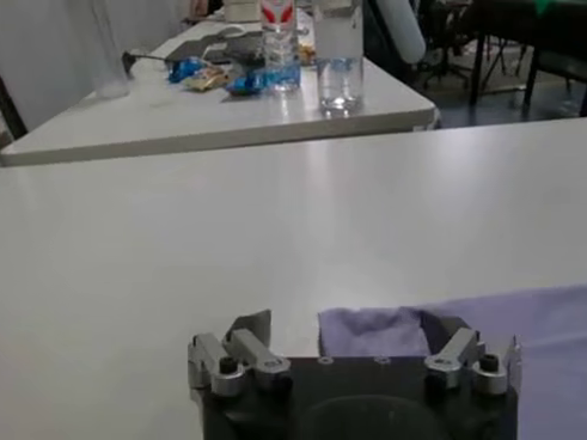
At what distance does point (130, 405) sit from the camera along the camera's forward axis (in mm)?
198

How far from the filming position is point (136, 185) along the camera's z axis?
41.1 cm

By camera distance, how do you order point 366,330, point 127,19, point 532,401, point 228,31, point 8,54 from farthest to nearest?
point 127,19 > point 8,54 > point 228,31 > point 366,330 > point 532,401

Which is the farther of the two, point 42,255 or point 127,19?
point 127,19

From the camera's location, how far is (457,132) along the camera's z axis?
45.3 centimetres

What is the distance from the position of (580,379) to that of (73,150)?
1.895 feet

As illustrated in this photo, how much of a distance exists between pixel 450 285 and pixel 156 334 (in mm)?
183

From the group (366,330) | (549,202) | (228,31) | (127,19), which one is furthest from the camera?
(127,19)

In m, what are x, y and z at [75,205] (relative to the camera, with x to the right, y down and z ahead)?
(-0.205, -0.014, 0.387)

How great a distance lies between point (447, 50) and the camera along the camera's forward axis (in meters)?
3.507

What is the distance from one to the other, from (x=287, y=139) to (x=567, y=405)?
439mm

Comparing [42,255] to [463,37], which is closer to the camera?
[42,255]

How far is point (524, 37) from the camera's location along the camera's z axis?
88.17 inches

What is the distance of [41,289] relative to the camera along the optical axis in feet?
0.930

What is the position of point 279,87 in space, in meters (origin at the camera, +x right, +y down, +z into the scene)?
(-0.024, -0.230, 0.693)

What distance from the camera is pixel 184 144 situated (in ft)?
1.761

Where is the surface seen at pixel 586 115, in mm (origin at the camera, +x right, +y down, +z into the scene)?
(1502, -537, 1907)

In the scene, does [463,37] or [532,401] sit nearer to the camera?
[532,401]

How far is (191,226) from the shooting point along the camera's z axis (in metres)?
0.334

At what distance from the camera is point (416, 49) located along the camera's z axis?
6.576 ft

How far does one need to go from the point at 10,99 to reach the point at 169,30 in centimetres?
274.5

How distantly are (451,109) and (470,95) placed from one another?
0.209 m

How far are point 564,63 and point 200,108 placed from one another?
2649mm
